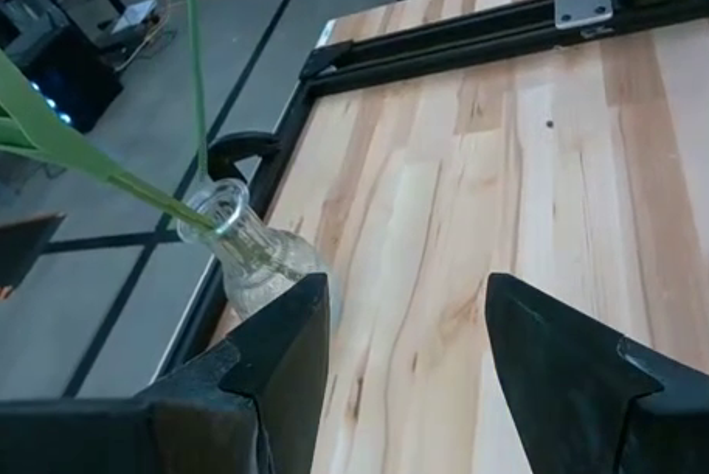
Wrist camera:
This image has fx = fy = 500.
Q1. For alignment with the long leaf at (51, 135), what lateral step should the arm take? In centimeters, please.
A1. 15.4 cm to the left, roughly.

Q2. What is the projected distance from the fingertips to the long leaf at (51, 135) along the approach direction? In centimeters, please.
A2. It's 13.1 cm.

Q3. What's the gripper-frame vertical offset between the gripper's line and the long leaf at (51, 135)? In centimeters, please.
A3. Estimate: 0.9 cm up.

